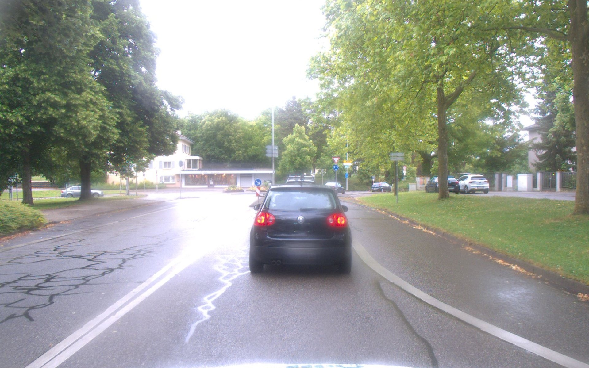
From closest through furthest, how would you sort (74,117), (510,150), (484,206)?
1. (484,206)
2. (74,117)
3. (510,150)

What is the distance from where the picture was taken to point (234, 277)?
784cm

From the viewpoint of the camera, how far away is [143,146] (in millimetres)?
34875

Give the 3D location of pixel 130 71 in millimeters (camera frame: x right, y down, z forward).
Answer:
(-11468, -7071, 33676)

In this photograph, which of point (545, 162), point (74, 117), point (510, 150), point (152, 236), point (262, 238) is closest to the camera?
point (262, 238)

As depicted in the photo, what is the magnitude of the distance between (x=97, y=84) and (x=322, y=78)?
13305 millimetres

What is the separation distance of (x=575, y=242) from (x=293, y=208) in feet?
20.4

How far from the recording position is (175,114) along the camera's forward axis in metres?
41.1

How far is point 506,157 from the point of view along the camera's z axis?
52.4 meters

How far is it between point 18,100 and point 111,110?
20.7 feet

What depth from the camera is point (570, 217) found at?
14.0 meters

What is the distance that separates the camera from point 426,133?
39.9 m

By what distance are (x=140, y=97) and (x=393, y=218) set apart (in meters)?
24.9

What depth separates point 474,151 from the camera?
52.3 metres

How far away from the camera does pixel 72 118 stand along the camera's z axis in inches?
1053

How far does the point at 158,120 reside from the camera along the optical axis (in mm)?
39278

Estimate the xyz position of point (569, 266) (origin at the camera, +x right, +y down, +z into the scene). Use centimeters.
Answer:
(453, 136, 830)

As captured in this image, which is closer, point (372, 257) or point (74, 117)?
point (372, 257)

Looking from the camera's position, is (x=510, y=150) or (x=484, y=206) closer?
(x=484, y=206)

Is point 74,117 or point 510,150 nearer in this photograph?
point 74,117

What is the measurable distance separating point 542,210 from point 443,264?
985cm

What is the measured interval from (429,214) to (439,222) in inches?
170

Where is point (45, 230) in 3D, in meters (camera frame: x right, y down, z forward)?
(-9.11, 1.69, 17.78)
